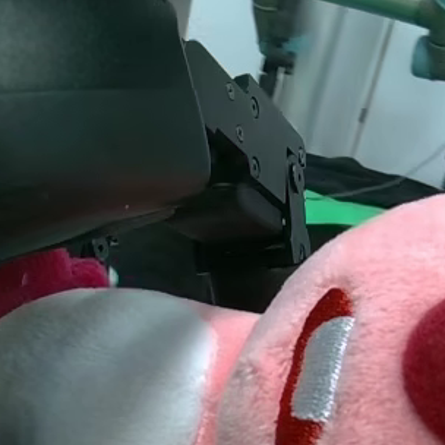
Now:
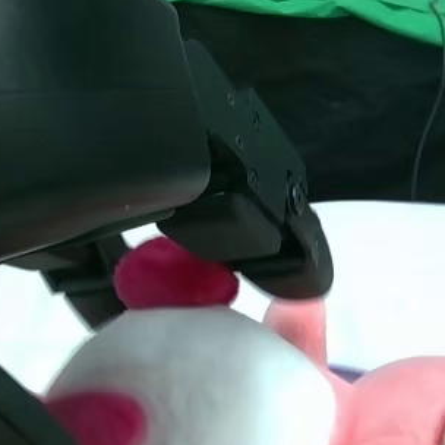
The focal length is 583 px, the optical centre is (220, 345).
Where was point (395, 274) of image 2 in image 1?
out of view
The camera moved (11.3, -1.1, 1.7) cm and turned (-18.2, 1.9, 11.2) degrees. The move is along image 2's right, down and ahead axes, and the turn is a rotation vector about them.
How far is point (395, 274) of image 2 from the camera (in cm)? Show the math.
In image 1: out of view, so can't triangulate
Depth by eye ≈ 40.4 cm
